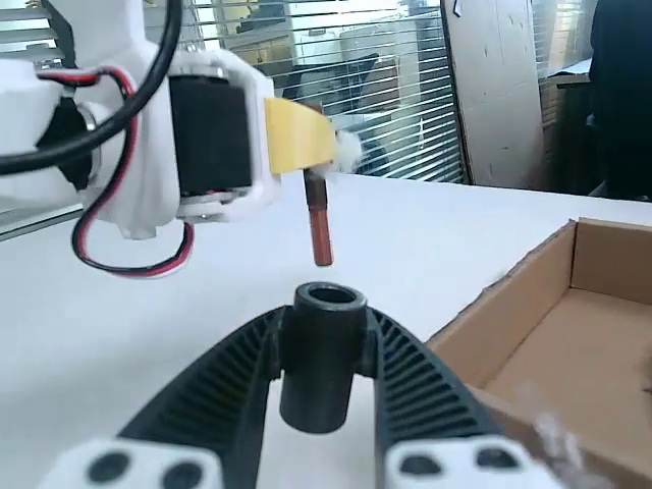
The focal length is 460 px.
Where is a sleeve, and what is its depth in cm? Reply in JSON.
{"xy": [322, 379], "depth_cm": 11.4}
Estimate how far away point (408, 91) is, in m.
1.113
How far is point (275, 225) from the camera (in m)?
0.441
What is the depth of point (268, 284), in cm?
33.0
